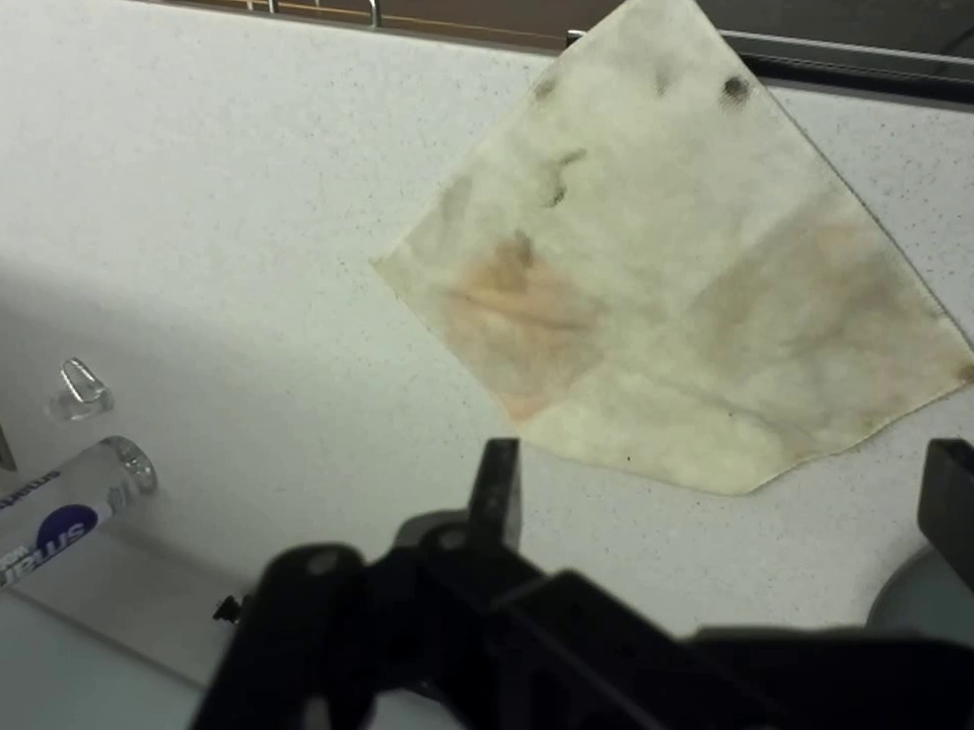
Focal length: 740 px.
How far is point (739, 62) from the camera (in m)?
0.38
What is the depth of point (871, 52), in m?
0.37
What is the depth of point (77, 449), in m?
0.85
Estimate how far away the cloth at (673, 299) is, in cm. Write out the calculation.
Real size ≈ 28.7 cm
Edges: (513, 110), (810, 462)
Size in the image = √((810 - 513)² + (462 - 110)²) = 461 px
Depth = focal length · real size / size in the image = 740 · 28.7 / 461 = 46.1 cm
